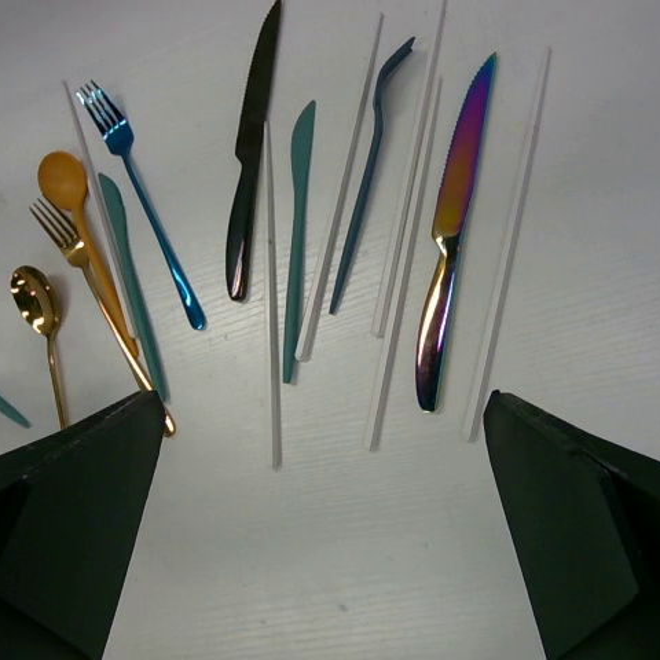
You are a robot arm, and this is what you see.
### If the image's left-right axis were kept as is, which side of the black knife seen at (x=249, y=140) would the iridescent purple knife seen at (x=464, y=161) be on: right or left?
Right

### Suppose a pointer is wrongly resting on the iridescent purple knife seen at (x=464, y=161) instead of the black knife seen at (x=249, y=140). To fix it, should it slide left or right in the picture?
Left

